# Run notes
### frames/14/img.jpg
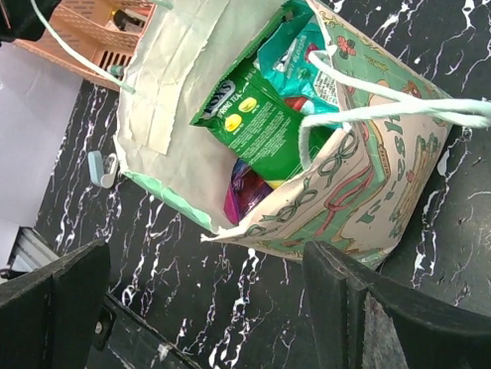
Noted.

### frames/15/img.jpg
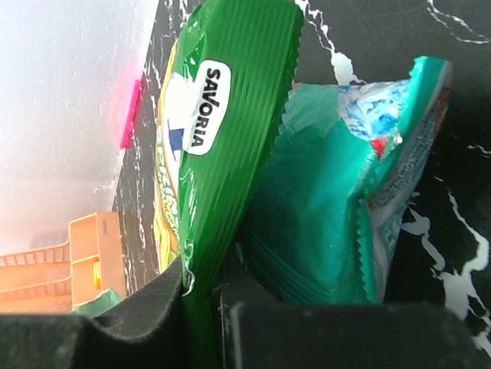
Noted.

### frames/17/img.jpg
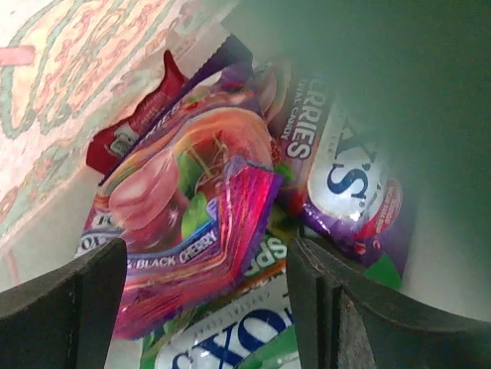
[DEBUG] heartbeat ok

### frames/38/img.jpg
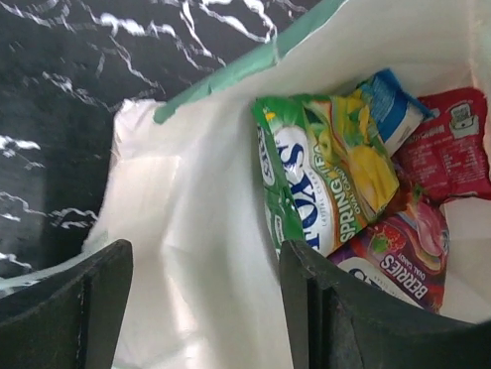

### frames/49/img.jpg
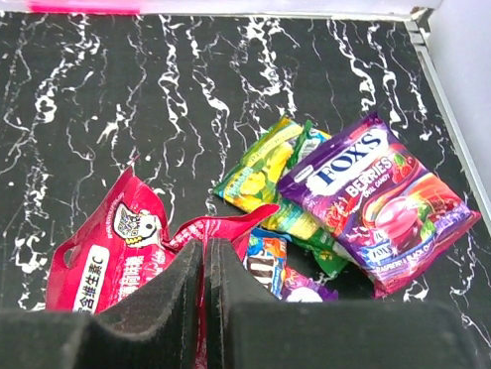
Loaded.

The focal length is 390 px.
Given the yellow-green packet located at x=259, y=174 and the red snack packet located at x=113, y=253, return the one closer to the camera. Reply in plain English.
The red snack packet is in front.
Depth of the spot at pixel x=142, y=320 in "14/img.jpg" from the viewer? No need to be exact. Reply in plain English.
I'd say 59 cm.
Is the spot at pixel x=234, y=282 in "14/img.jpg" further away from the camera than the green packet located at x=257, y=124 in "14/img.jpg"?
Yes.
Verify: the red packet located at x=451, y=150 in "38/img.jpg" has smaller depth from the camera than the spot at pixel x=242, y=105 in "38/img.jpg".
No.
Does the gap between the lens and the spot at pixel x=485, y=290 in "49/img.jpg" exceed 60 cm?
No.
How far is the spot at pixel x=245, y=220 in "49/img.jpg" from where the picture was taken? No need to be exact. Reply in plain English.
Its depth is about 15 cm.
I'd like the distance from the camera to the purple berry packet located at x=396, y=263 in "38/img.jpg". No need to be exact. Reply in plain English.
The camera is 29 cm from the purple berry packet located at x=396, y=263 in "38/img.jpg".
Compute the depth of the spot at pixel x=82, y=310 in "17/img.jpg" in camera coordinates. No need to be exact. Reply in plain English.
That's 10 cm.
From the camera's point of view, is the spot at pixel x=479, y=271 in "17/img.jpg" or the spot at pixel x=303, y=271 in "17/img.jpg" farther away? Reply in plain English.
I think the spot at pixel x=479, y=271 in "17/img.jpg".
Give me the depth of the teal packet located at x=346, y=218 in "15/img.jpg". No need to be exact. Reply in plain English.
Somewhere near 11 cm.
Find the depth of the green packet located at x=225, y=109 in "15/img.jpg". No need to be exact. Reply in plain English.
Somewhere near 10 cm.
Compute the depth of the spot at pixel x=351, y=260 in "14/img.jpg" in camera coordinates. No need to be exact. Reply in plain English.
About 12 cm from the camera.
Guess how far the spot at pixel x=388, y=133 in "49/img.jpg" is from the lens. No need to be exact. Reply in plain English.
40 cm, roughly.
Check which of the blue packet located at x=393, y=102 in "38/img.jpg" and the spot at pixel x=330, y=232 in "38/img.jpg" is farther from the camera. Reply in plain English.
It would be the blue packet located at x=393, y=102 in "38/img.jpg".
